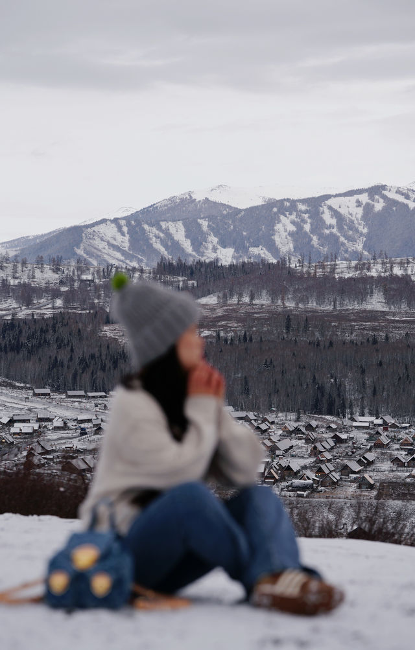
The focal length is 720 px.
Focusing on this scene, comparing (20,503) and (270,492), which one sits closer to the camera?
(270,492)

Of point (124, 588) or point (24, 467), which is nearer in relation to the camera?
point (124, 588)

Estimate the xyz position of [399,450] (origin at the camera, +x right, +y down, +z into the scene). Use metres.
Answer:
(17.55, 11.52, 65.94)

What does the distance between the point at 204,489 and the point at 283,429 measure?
7448 centimetres

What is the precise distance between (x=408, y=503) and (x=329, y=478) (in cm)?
1074

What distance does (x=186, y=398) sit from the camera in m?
3.74

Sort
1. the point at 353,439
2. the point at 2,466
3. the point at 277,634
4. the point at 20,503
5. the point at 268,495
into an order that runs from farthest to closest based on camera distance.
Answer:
the point at 353,439
the point at 2,466
the point at 20,503
the point at 268,495
the point at 277,634

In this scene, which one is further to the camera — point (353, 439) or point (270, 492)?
point (353, 439)

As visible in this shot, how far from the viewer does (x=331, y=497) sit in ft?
142

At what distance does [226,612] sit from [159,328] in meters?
1.47

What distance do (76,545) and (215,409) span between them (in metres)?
0.95

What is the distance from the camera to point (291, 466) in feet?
177

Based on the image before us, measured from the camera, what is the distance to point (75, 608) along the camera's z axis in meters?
3.43

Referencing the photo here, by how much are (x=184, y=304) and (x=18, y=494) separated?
1145cm

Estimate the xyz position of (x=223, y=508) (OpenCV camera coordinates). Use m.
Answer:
(0.08, 0.93, 3.64)

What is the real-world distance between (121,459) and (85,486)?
15.5m

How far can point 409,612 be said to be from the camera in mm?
3924

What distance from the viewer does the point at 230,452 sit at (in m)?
3.88

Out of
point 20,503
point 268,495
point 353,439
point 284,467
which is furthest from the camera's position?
point 353,439

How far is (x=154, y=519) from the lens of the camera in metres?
3.57

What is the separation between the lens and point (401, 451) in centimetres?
6550

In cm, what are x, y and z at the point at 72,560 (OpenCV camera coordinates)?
(-64, 111, 339)

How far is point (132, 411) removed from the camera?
3541 mm
